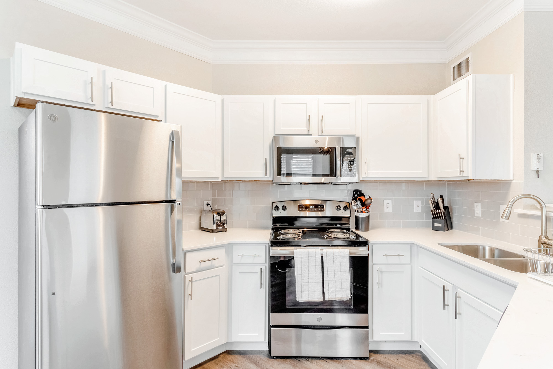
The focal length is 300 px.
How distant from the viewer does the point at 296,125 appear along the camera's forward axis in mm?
2607

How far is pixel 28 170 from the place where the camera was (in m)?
1.46

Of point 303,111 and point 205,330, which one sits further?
point 303,111

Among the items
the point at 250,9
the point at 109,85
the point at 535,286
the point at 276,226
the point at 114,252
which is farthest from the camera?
the point at 276,226

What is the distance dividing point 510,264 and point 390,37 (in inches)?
81.8

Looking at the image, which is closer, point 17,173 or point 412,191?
point 17,173

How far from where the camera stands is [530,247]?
186 centimetres

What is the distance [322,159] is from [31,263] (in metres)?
2.01

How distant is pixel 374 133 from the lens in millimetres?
2609

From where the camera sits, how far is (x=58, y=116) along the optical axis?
1389 millimetres

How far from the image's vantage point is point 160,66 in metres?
2.53

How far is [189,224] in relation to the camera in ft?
9.05

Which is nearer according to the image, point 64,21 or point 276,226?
point 64,21

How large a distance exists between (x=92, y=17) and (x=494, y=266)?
2997 mm

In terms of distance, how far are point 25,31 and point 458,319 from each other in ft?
10.4

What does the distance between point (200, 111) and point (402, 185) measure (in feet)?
6.57

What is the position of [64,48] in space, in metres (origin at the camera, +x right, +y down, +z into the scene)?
(-1.42, -0.91, 2.00)

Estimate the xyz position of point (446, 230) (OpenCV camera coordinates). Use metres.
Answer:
(1.54, 0.42, 2.69)

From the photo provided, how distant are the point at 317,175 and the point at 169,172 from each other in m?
1.26

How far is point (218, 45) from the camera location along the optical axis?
2.82 metres

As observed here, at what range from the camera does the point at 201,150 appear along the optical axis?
96.4 inches

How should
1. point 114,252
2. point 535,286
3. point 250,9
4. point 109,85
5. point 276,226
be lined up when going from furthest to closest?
1. point 276,226
2. point 250,9
3. point 109,85
4. point 114,252
5. point 535,286

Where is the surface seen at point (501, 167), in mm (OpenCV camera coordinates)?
(1577, -122, 2086)
